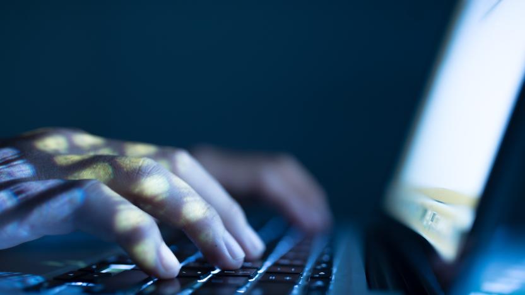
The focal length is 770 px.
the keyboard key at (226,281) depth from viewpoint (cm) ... 28.7
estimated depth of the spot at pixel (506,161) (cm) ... 26.0
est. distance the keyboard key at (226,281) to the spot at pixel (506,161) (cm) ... 10.9
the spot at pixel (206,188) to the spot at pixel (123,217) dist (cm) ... 8.1
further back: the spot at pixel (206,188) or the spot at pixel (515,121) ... spot at pixel (206,188)
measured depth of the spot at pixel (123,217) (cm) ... 28.3
